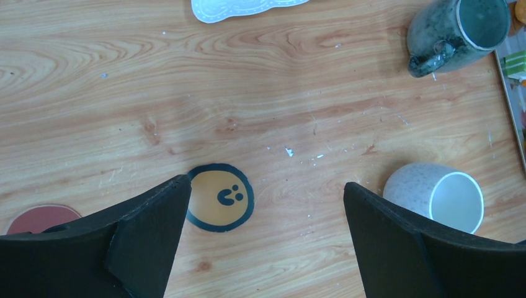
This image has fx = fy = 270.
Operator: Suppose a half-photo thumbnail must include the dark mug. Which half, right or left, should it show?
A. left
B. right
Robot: B.
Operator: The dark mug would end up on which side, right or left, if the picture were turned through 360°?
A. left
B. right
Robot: B.
